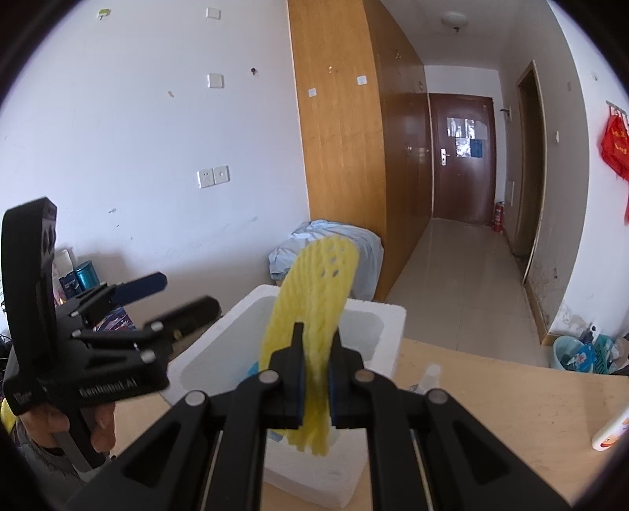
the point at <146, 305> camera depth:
869 millimetres
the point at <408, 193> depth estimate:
1940 millimetres
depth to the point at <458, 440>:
46 millimetres
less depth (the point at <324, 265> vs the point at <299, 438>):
The point at <299, 438>
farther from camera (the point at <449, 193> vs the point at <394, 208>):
The point at <449, 193>
